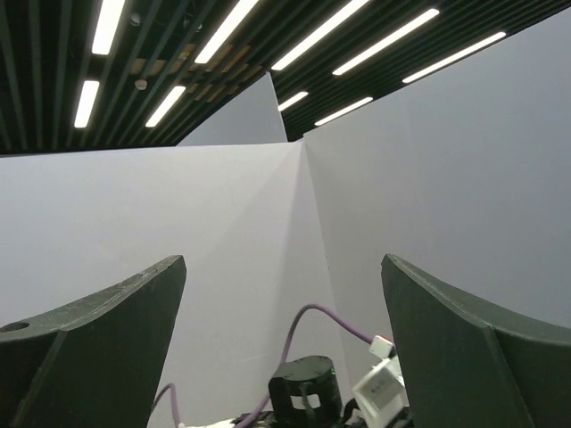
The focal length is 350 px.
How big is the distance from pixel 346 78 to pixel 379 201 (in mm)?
3184

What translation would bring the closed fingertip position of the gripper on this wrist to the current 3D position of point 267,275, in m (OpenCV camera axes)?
(-0.055, 0.152, 0.904)

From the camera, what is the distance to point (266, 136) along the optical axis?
1295mm

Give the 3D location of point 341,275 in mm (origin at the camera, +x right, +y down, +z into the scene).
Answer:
(180, 185, 1139)

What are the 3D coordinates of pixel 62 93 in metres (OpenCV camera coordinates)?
(-1.902, -1.066, 2.957)

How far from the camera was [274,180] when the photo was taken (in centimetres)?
110.2

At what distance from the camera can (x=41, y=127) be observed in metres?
3.491

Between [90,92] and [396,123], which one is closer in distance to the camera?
[396,123]

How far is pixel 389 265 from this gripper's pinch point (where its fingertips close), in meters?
0.044

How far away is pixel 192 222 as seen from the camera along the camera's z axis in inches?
37.46

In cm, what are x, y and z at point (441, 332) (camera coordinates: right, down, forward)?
(4.1, 3.0, 9.2)

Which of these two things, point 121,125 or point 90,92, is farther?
point 121,125

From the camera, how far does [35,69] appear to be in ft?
8.251

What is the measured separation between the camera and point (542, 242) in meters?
0.677

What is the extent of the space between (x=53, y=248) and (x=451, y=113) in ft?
3.087

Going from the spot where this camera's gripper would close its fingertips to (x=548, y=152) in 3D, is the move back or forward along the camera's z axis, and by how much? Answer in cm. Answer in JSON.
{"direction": "forward", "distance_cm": 50.1}

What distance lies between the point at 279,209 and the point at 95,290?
21.67 inches

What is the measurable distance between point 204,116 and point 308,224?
10.815ft

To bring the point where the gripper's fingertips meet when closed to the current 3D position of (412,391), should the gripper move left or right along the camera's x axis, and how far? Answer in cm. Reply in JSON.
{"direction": "right", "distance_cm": 4.3}

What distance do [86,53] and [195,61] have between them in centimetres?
76.7

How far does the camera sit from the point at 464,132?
30.16 inches

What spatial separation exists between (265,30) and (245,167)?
2.045 metres

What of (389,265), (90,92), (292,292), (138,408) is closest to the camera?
(138,408)

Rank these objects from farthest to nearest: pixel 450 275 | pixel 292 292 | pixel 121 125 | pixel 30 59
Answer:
pixel 121 125, pixel 30 59, pixel 292 292, pixel 450 275

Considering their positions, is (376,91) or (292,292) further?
(376,91)

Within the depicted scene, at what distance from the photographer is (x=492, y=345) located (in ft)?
0.227

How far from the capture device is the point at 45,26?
2154 mm
